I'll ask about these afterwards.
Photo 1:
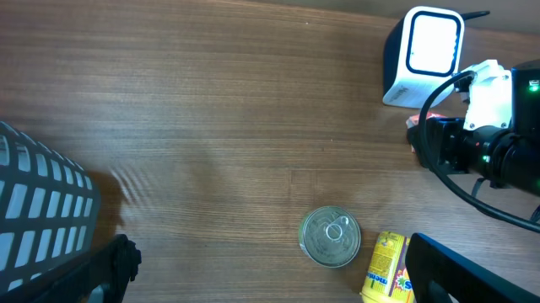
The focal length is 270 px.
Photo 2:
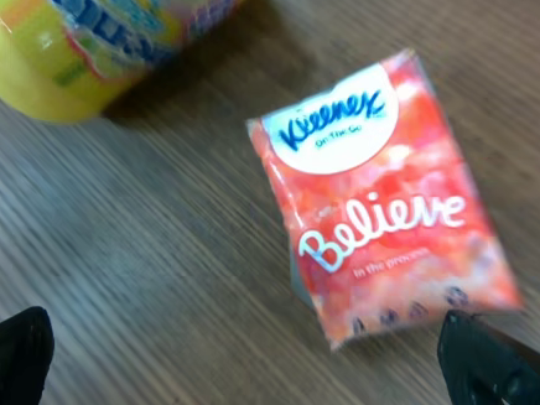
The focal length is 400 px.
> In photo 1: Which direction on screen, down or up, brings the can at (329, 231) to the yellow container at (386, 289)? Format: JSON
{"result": "down"}
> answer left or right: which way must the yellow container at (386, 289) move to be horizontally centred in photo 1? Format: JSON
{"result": "left"}
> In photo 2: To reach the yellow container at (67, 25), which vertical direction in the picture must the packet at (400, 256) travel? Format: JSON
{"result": "up"}
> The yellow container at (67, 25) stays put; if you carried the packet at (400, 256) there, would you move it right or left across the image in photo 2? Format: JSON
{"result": "left"}
